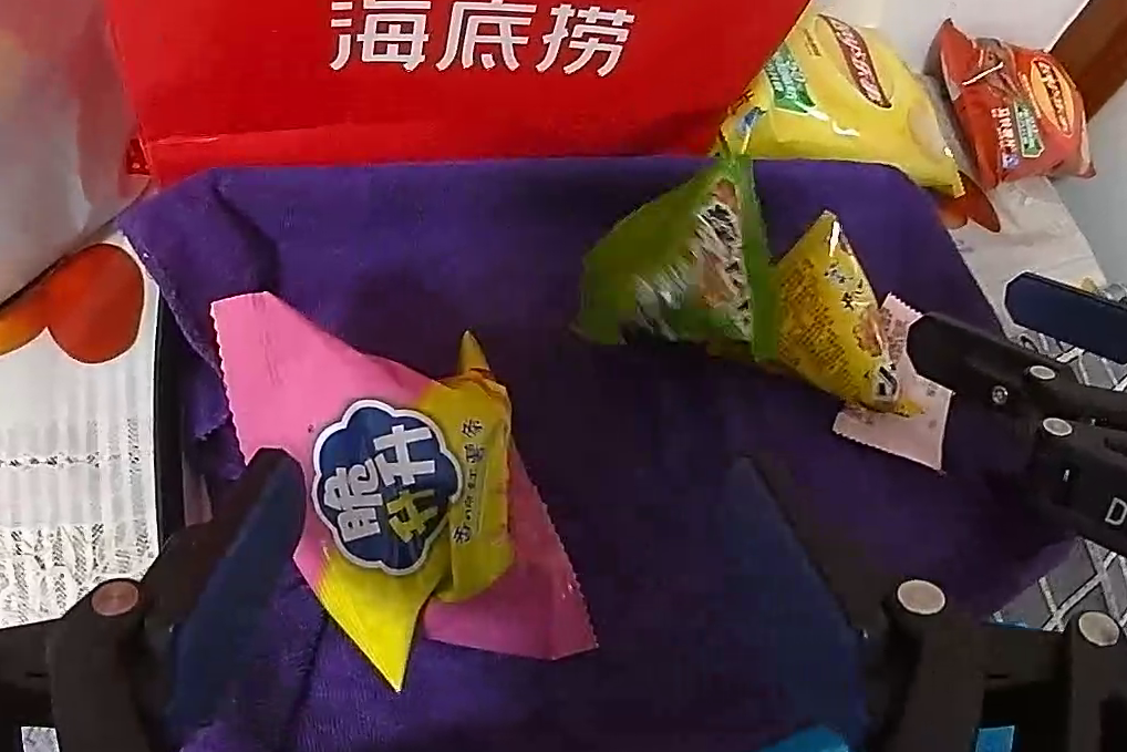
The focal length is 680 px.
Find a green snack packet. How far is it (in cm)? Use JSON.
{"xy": [680, 268], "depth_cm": 21.2}
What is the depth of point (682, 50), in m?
0.22
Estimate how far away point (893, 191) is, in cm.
29.6
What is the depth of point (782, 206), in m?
0.28
